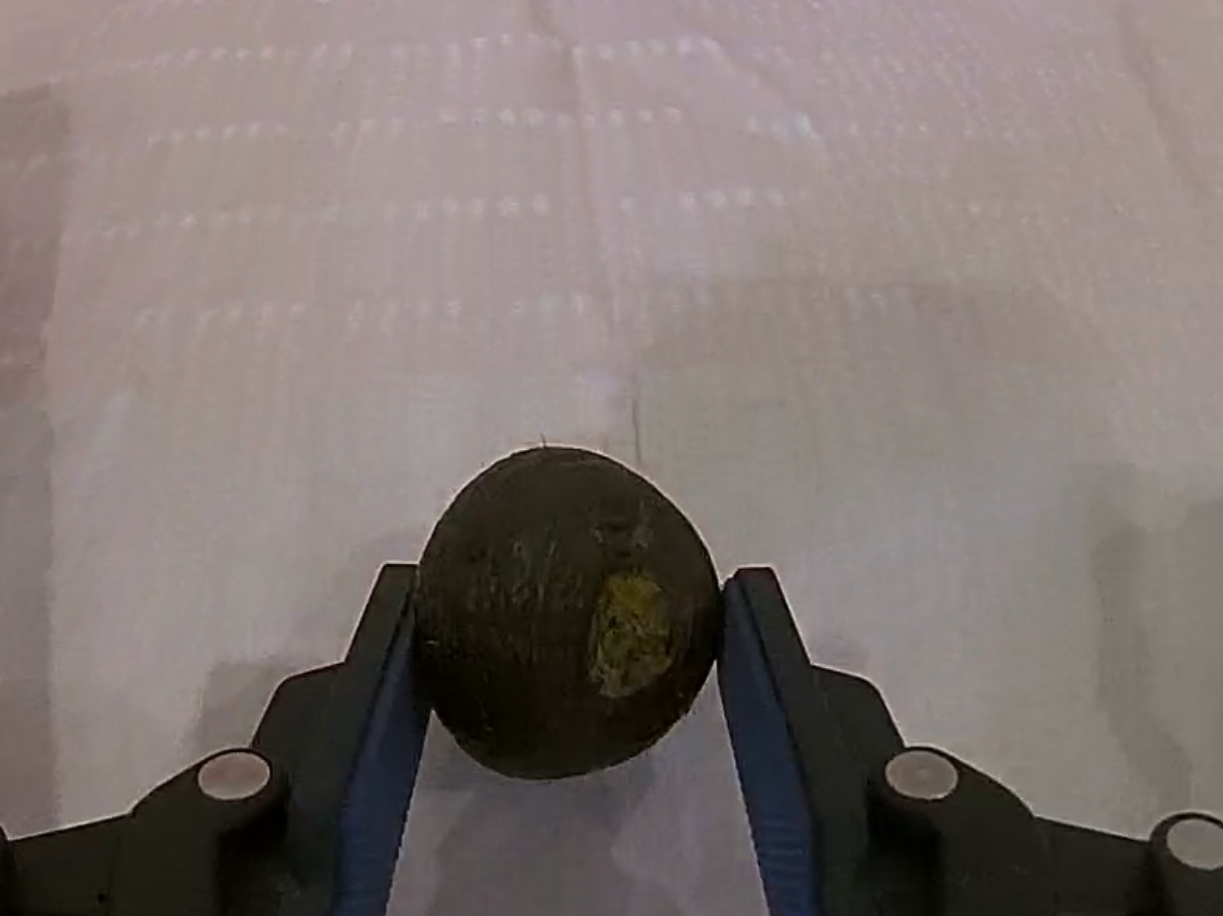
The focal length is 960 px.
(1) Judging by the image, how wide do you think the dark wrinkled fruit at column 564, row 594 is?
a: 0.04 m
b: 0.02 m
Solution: a
